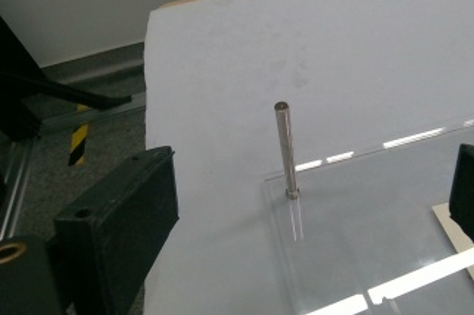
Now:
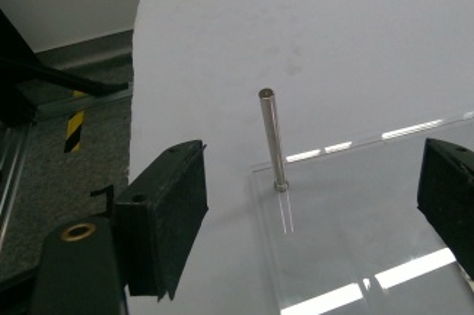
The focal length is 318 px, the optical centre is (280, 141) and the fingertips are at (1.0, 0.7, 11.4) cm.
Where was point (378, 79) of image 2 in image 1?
[381, 90]
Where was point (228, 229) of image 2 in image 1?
[242, 236]
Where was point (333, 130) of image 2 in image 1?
[339, 139]
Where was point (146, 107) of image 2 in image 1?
[160, 120]
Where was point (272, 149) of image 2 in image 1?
[285, 158]
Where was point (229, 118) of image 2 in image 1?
[240, 130]
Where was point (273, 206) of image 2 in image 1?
[285, 213]
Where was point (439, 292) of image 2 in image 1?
[449, 302]
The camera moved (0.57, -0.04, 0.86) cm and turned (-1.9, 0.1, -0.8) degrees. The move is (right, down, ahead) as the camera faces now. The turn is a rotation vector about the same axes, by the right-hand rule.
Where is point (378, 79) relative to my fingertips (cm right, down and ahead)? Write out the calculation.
In image 1: (381, 90)
Lens distortion: small
Without the rotation = (381, 90) rotated by (1.9, -0.1, 0.8) degrees = (382, 81)
Shift in x = 382 − 378 = 4 px, too small to triangulate
Estimated depth ≈ 22.5 cm
Right of the camera = (x − centre x) × depth / focal length = (378 − 280) × 22.5 / 318 = 6.9 cm
Down from the camera = (y − centre y) × depth / focal length = (79 − 141) × 22.5 / 318 = -4.4 cm
Offset = (right, down, depth) − fingertips = (6.9, -4.4, 22.5) − (1.0, 0.7, 11.4) = (5.9, -5.1, 11.1) cm
Between the fingers? no
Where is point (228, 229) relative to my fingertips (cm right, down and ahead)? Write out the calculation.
In image 1: (242, 236)
Lens distortion: small
Without the rotation = (242, 236) rotated by (1.9, -0.1, 0.8) degrees = (241, 224)
Shift in x = 241 − 228 = 13 px
Pixels from centre = 241 − 280 = -39 px
Depth = (focal length × move right − pixels from centre × move ahead) / shift = (318 × 0.57 − (-39) × 0.86) / 13 = (181.26 − (-33.54)) / 13 = 214.8 / 13 = 16.5 cm
Right of the camera = (x − centre x) × depth / focal length = (228 − 280) × 16.5 / 318 = -2.7 cm
Down from the camera = (y − centre y) × depth / focal length = (229 − 141) × 16.5 / 318 = 4.6 cm
Offset = (right, down, depth) − fingertips = (-2.7, 4.6, 16.5) − (1.0, 0.7, 11.4) = (-3.7, 3.9, 5.1) cm
Between the fingers? no
